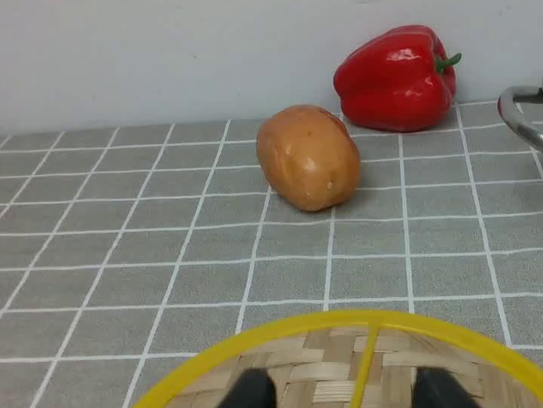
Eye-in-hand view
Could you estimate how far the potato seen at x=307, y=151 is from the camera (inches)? Around 15.2 inches.
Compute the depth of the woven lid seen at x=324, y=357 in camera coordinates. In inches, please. Approximately 11.9 inches.
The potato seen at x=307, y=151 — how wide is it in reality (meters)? Something like 0.055 meters.
